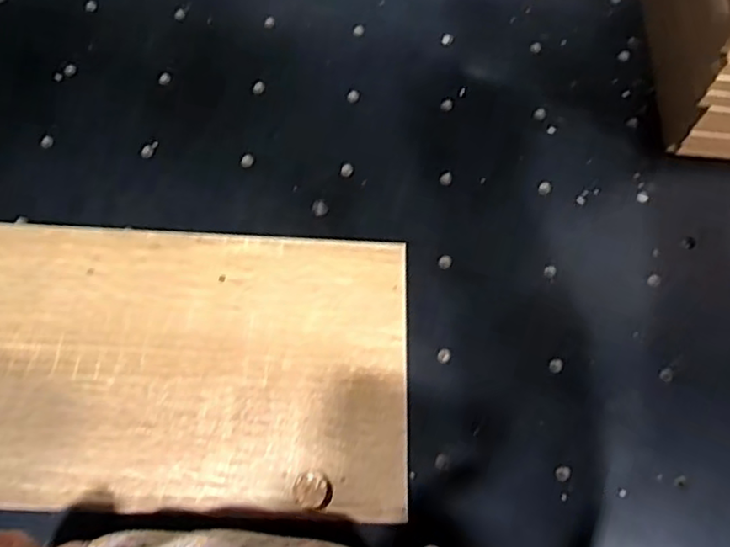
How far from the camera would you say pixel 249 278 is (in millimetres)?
486

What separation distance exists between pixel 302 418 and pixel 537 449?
0.166 m

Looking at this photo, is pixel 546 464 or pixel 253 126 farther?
pixel 253 126

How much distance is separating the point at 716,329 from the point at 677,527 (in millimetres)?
152

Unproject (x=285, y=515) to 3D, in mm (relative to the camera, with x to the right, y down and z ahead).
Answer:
(-52, 157, 430)

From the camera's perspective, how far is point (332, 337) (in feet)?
1.551

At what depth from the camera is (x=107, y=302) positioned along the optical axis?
1.544 feet

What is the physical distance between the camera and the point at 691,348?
0.506m

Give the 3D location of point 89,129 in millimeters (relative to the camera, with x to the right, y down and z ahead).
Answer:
(-233, -122, 543)

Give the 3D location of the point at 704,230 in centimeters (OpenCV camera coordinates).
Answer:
(27.7, -3.6, 54.7)

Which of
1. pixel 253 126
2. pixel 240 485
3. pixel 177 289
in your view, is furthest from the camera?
pixel 253 126

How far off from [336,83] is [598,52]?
0.811 ft

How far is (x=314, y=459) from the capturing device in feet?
1.446

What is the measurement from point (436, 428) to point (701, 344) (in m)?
0.215

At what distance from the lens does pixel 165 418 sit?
17.44 inches

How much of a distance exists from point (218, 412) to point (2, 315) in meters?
0.171

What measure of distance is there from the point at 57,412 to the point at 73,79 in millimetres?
295

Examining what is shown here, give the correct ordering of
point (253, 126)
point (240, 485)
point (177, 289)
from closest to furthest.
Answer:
point (240, 485)
point (177, 289)
point (253, 126)

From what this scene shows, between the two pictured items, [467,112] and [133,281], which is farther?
[467,112]

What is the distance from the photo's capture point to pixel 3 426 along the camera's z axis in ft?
1.410

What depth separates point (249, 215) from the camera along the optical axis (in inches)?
20.50

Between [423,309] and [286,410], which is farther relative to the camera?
[423,309]

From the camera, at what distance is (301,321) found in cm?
47.6
